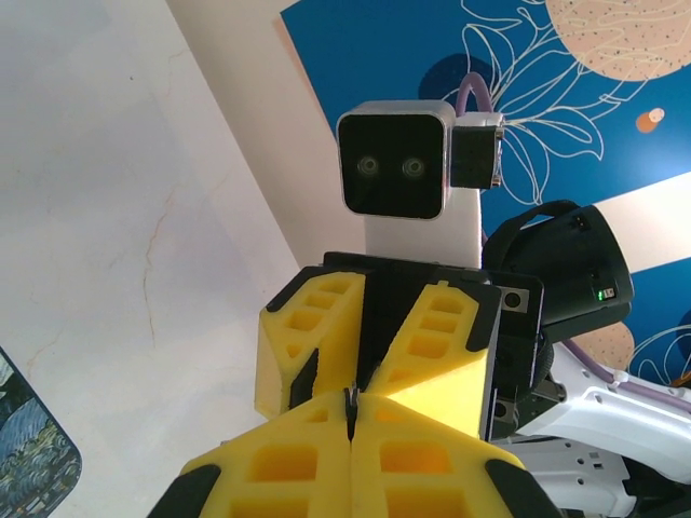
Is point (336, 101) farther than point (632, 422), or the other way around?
point (336, 101)

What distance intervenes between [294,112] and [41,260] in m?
0.423

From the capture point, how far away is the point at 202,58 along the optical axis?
24.63 inches

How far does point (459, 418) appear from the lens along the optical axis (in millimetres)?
110

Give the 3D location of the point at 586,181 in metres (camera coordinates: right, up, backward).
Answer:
(0.337, 0.105, -0.591)

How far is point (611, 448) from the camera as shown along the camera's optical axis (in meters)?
0.318

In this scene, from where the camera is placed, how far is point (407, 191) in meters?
0.169

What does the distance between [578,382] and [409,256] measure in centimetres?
20.2

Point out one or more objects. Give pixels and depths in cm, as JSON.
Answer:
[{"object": "key", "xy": [350, 401], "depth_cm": 8.5}]

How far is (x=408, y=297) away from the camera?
172 mm

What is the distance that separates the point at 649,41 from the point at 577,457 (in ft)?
1.633

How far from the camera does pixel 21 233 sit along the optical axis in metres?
0.299

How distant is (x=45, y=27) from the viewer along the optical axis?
1.234ft

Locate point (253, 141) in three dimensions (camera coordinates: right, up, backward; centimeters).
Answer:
(-14.5, 17.8, -65.8)

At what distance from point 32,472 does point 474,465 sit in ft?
0.734

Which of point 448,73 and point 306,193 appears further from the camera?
point 306,193

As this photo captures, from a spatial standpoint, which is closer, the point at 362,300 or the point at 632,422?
the point at 362,300

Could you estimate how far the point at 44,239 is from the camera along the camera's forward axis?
12.34 inches
